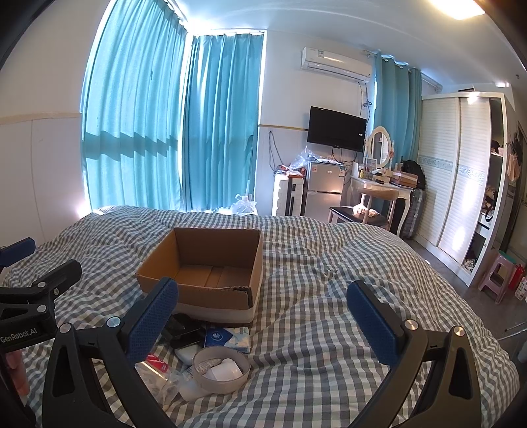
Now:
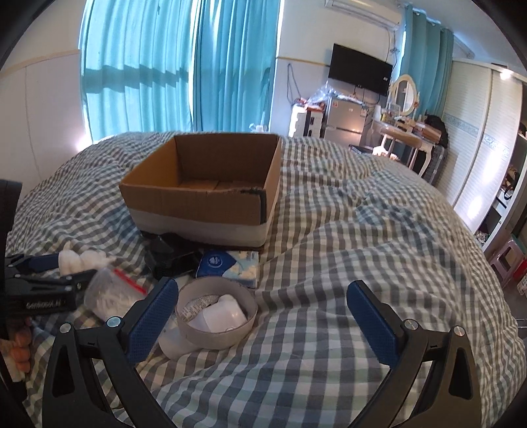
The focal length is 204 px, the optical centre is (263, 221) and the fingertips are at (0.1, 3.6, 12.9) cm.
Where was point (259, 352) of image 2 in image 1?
[253, 393]
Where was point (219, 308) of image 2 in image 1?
[223, 367]
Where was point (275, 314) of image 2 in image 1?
[263, 370]
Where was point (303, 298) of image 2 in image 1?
[282, 359]
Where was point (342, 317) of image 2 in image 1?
[307, 369]
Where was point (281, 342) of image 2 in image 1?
[267, 386]
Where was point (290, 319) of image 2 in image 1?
[273, 372]
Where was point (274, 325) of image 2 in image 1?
[262, 376]
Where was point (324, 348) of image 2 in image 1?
[295, 388]
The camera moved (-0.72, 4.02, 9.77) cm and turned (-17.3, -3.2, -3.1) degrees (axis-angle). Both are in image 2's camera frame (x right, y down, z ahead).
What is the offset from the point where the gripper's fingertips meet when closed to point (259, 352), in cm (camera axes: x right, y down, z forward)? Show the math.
In image 1: (253, 393)
Lens distortion: too large to triangulate
Depth ≈ 14.3 cm
Right of the camera ≈ -0.3 cm
Down from the camera ≈ 10.9 cm
Offset = (right, down, depth) - fingertips = (-0.3, 10.9, 14.3) - (0.1, 3.6, 12.9) = (-0.4, 7.3, 1.4) cm
Between the fingers? no
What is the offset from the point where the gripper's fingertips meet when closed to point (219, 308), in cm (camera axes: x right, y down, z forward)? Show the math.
In image 1: (223, 367)
Lens distortion: too large to triangulate
Depth ≈ 18.7 cm
Right of the camera ≈ -4.4 cm
Down from the camera ≈ 8.8 cm
Offset = (right, down, depth) - fingertips = (-4.4, 8.8, 18.7) - (0.1, 3.6, 12.9) = (-4.5, 5.2, 5.8) cm
Between the fingers? no
